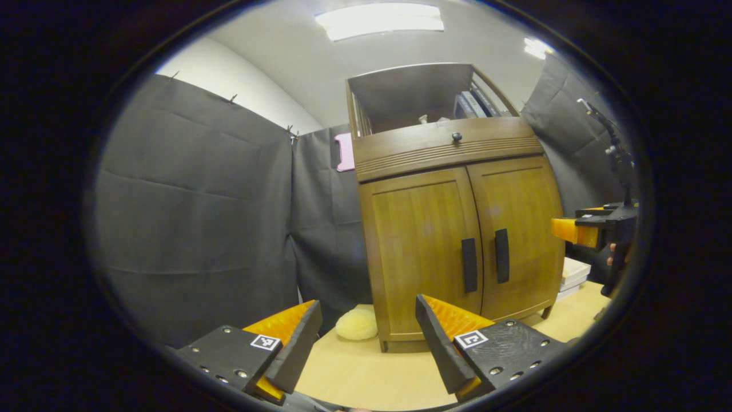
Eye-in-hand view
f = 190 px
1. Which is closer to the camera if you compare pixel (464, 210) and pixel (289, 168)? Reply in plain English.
Pixel (464, 210), I think.
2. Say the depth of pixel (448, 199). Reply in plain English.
I'd estimate 16.2 inches.
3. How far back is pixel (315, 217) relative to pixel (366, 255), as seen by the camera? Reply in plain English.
26.2 inches.
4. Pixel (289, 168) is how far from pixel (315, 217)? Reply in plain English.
19.5 inches or so.
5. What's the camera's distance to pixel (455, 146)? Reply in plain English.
16.8 inches or so.
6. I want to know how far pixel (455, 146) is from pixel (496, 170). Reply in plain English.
Roughly 5.2 inches in a straight line.
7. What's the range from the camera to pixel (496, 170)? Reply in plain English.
Depth: 14.8 inches.
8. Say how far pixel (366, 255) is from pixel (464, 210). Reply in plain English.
It comes to 10.8 inches.
